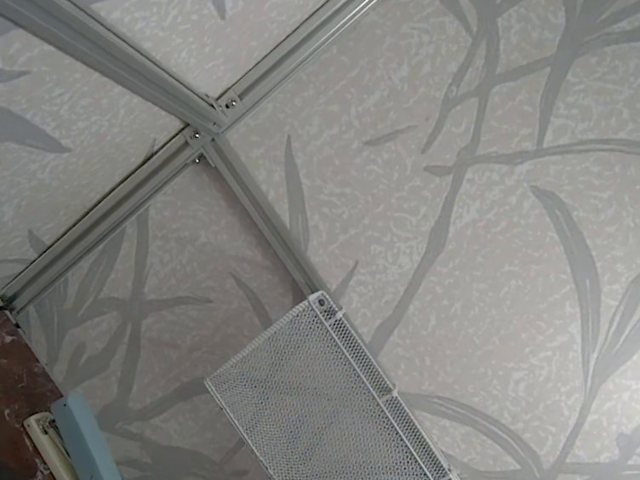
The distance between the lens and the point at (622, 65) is 77 cm.
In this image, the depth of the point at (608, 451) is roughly 76 cm.
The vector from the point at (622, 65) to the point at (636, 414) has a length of 44 cm.
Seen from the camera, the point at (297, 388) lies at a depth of 74 cm.
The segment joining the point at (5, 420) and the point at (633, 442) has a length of 82 cm.
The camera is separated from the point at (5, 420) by 68 cm.
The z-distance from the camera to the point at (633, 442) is 75 cm.
